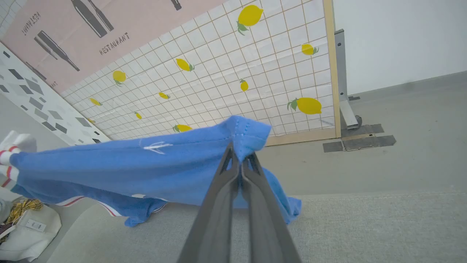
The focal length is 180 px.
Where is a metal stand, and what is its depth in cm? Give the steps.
Pixel: (347, 114)
Opposite edges: (335, 31), (351, 128)
Size in the image = √((351 − 335)² + (128 − 31)²) = 98 px
True size ≈ 36.3 cm
Distance = focal length × true size / size in the image = 180 × 36.3 / 98 = 66.7 cm
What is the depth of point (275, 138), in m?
0.828
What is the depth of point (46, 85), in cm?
89.1
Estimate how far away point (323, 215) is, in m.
0.272
